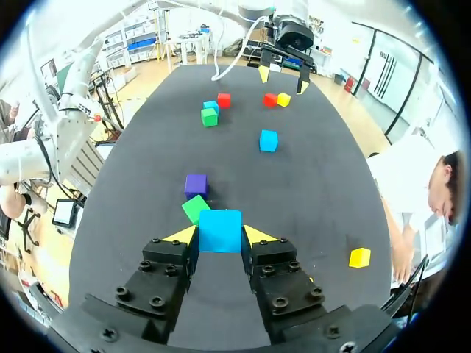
Operator: A rangefinder aimed at the green cube at [193, 206] accidentally measured the blue cube at [219, 228] instead. Is the resulting reading for the green cube at [193, 206] too high or too low?
Robot: Too low.
Operator: First claim: the blue cube at [219, 228] is not nearer the camera than the purple cube at [196, 182]. Second claim: the purple cube at [196, 182] is not nearer the camera than the blue cube at [219, 228]. Which is accurate, the second claim or the first claim?
Robot: The second claim.
